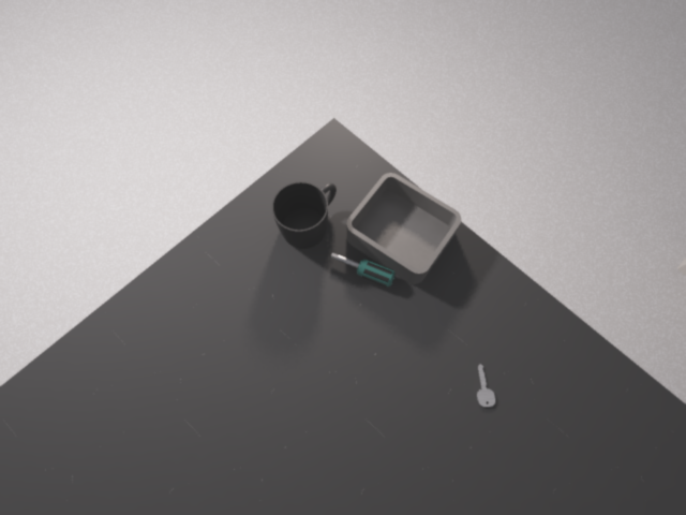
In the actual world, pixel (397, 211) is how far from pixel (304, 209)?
5.5 inches.
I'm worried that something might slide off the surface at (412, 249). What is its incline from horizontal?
0 deg.
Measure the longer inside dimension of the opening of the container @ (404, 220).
4.6 inches.
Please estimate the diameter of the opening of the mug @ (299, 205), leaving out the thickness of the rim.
2.8 inches.
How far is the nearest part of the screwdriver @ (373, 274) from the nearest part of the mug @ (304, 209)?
1.1 inches.
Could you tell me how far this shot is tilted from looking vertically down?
22 deg.
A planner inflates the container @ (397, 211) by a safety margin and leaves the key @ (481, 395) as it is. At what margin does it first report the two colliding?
5.3 inches.
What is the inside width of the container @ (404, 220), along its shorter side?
4.0 inches.
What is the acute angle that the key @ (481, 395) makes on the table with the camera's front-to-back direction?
4 deg.
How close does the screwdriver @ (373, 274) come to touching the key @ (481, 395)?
6.1 inches.
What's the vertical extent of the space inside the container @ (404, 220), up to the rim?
1.5 inches.
